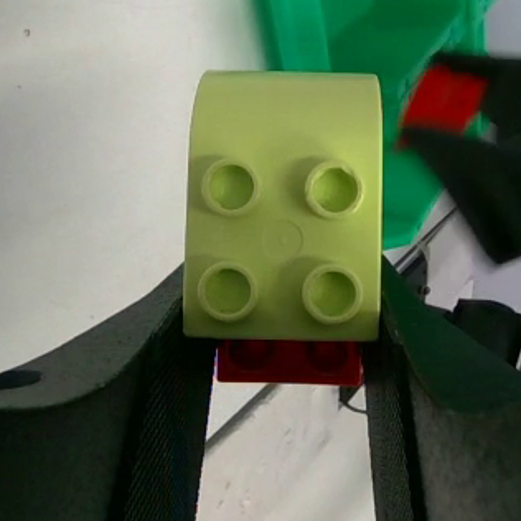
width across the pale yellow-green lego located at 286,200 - 3.2 cm
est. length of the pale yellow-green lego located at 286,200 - 4.5 cm
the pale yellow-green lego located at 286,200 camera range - 10.5 cm
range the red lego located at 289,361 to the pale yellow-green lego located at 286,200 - 3.3 cm
